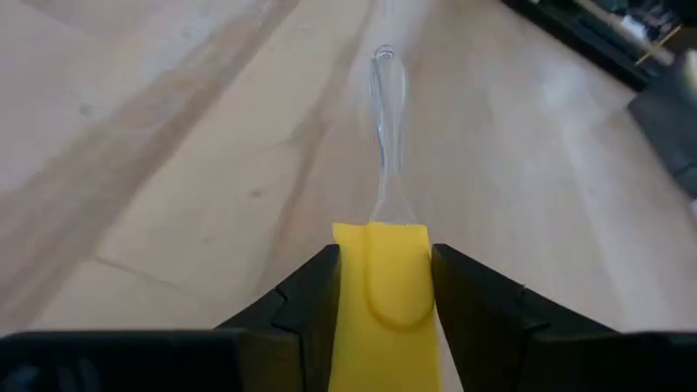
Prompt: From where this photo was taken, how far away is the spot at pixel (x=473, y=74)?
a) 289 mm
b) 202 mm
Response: a)

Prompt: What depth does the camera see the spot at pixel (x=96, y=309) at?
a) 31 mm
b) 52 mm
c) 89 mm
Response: c)

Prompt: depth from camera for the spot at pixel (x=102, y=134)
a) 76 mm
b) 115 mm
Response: b)

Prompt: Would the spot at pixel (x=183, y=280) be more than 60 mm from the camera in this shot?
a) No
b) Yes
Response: b)

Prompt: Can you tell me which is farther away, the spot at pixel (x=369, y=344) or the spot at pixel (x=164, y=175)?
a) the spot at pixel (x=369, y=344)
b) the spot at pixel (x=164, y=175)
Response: b)

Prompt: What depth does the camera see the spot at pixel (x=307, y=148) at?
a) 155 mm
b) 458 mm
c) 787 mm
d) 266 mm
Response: a)

